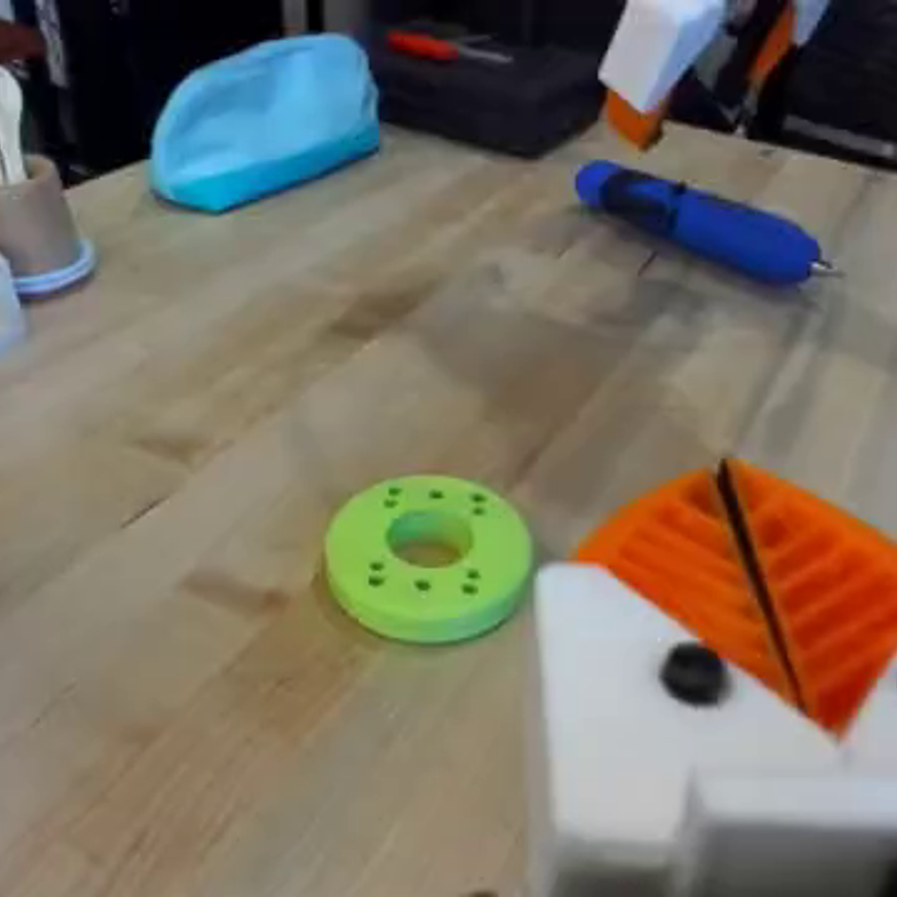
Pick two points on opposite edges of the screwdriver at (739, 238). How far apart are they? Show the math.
Physical size ≈ 20.9 cm
Endpoints: (577, 184), (834, 270)
Size in the image = √((834 - 577)² + (270 - 184)²) = 271 px
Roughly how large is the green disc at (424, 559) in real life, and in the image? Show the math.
Physical size ≈ 8.4 cm
Endpoints: (327, 559), (529, 559)
Size in the image = 529 - 327 = 202 px
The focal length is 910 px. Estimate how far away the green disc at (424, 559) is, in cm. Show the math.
Depth = focal length · physical size / size in the image = 910 · 8.4 / 202 = 37.8 cm
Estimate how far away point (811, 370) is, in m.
0.563
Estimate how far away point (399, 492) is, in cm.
40.9
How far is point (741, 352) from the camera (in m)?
0.574
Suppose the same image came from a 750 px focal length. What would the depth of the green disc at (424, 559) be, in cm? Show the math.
Depth = focal length · physical size / size in the image = 750 · 8.4 / 202 = 31.2 cm
